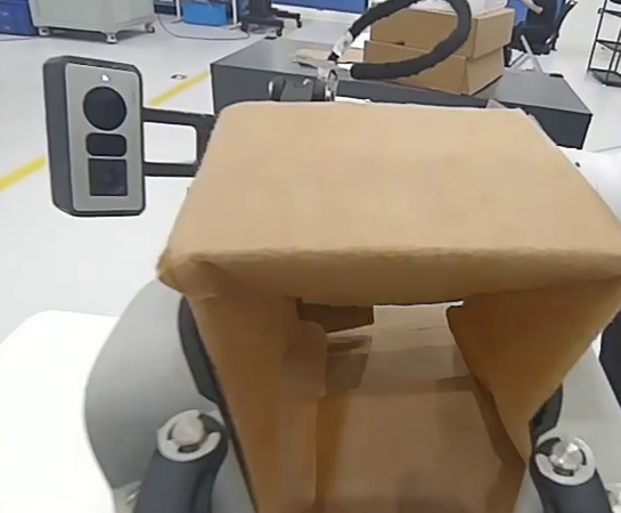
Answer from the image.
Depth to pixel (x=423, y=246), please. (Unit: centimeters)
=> Approximately 8 centimeters.
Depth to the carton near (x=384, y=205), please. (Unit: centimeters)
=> Approximately 9 centimeters.
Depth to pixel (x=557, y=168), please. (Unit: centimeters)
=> Approximately 10 centimeters.
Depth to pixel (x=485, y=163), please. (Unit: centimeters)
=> Approximately 10 centimeters.
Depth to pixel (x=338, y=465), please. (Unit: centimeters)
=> Approximately 12 centimeters.
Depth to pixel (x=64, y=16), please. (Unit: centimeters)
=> Approximately 540 centimeters.
